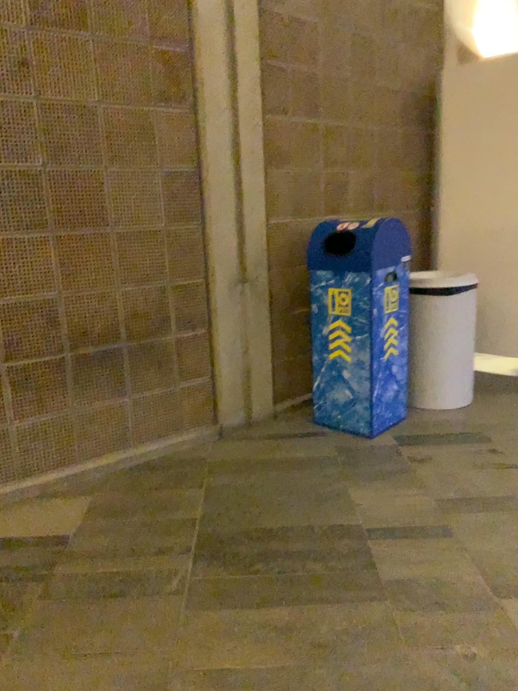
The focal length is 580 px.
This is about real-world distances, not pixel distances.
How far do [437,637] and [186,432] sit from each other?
5.25 feet

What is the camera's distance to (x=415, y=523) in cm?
205

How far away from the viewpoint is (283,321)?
3.13 meters

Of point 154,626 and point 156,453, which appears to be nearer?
point 154,626

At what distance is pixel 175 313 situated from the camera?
8.91 feet

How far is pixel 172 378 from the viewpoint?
2.76 m

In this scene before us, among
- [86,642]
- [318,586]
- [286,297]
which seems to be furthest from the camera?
[286,297]

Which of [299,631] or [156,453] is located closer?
[299,631]

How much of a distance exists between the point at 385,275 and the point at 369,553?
4.49 feet

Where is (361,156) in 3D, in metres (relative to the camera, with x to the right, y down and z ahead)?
(0.62, -1.08, 3.44)

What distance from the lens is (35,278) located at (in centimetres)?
231

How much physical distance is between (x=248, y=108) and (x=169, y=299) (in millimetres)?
995

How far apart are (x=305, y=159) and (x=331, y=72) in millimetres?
513

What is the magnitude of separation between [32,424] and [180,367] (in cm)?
71

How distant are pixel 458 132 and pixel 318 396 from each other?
195cm

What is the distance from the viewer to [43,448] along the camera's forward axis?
2.45 meters

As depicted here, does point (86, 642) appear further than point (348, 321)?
No

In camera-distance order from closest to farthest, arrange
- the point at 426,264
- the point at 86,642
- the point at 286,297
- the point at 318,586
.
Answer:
the point at 86,642, the point at 318,586, the point at 286,297, the point at 426,264

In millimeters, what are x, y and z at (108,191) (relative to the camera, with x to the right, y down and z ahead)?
(-634, -618, 2436)

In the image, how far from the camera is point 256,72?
278cm

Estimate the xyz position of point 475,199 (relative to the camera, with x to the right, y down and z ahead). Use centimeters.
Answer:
(136, -87, 362)

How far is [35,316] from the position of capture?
2.33 metres

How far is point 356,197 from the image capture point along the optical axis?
11.4 ft
